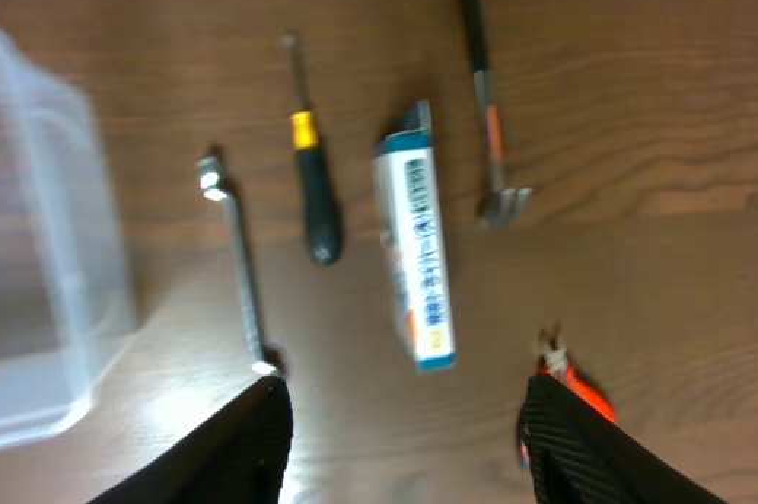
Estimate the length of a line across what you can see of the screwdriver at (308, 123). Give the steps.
Actual span ≈ 15.2 cm
Opposite edges: (296, 33), (328, 264)
Span in the image = √((328 - 296)² + (264 - 33)²) = 233 px
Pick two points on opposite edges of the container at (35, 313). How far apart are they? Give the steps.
Actual span ≈ 23.5 cm
Opposite edges: (35, 67), (35, 439)
Span in the image = 439 - 67 = 372 px
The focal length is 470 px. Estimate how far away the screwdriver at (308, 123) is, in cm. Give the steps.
Depth = focal length · actual span / span in the image = 470 · 15.2 / 233 = 30.7 cm
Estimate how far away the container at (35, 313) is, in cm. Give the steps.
Depth = focal length · actual span / span in the image = 470 · 23.5 / 372 = 29.7 cm
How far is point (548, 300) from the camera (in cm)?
35.9
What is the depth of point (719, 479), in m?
0.403
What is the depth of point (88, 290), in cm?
30.2
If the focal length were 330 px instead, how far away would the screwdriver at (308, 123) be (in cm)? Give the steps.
Depth = focal length · actual span / span in the image = 330 · 15.2 / 233 = 21.5 cm
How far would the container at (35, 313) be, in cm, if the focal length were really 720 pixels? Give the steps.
Depth = focal length · actual span / span in the image = 720 · 23.5 / 372 = 45.5 cm
